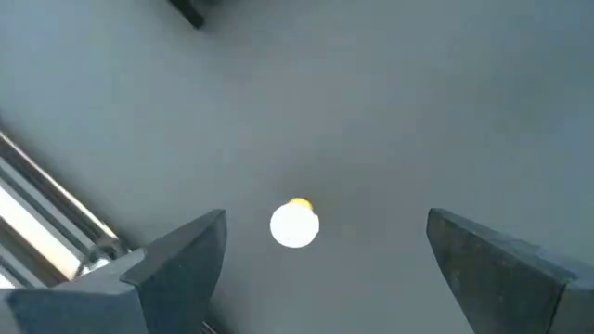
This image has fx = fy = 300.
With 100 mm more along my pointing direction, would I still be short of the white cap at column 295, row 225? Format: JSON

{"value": false}

